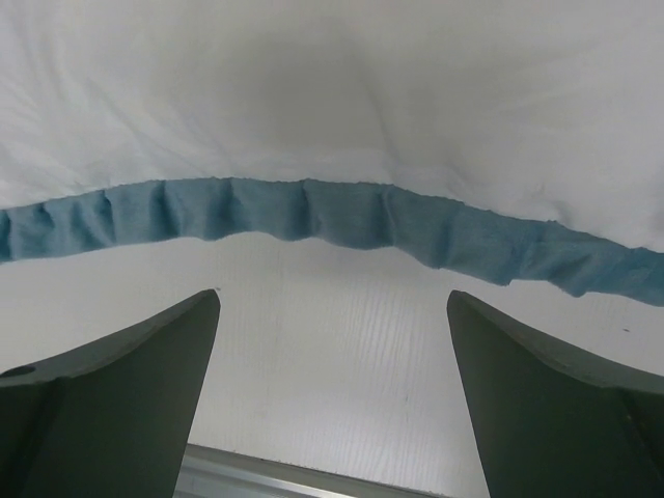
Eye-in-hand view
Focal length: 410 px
**So how far away from us is the spot at pixel (502, 169) in this picture (cm)?**
29.8

**Which would the camera see as farther away: the spot at pixel (413, 469) or the spot at pixel (445, 145)?**
spot at pixel (413, 469)

**Check whether the distance from the camera to the spot at pixel (312, 394) is below 15 cm. Return a boolean.**
false

